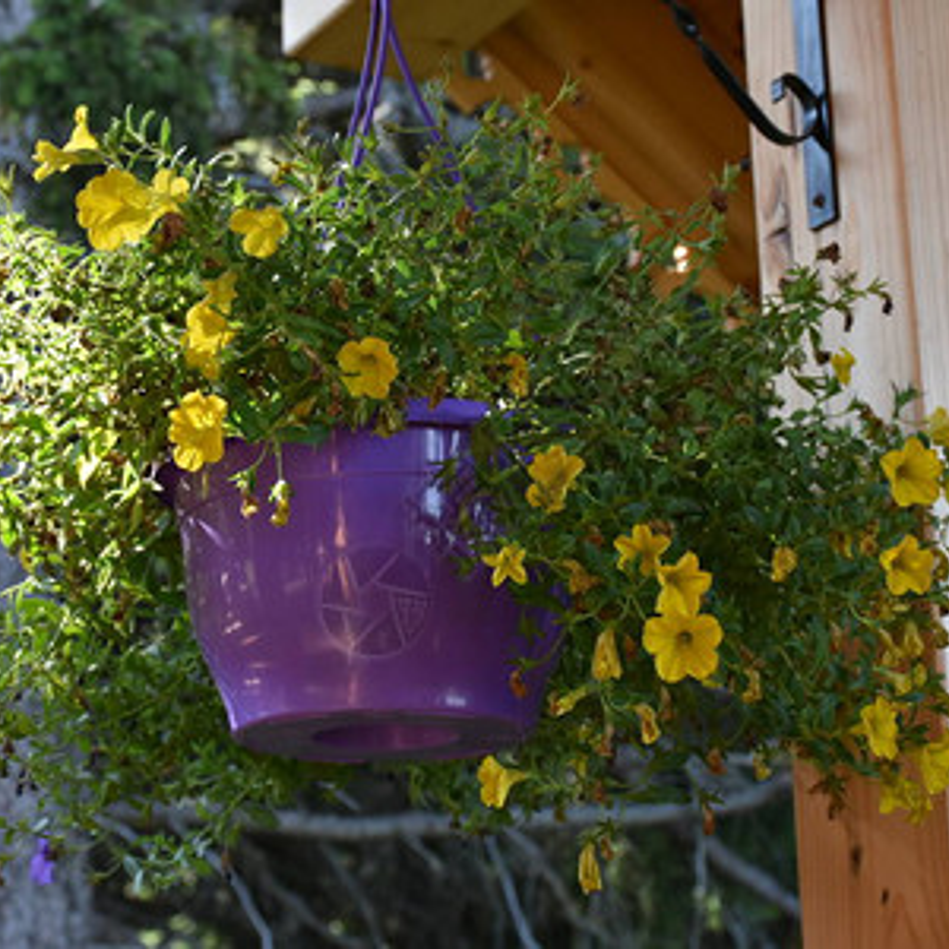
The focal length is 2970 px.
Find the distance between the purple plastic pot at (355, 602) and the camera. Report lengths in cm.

173.7cm.

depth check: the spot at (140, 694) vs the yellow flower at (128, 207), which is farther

The spot at (140, 694).

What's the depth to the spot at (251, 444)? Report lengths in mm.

1753mm.

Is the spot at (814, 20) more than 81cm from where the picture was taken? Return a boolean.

True

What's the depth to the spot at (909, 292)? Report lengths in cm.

189.1cm.

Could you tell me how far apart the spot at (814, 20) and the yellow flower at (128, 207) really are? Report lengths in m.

0.545m.

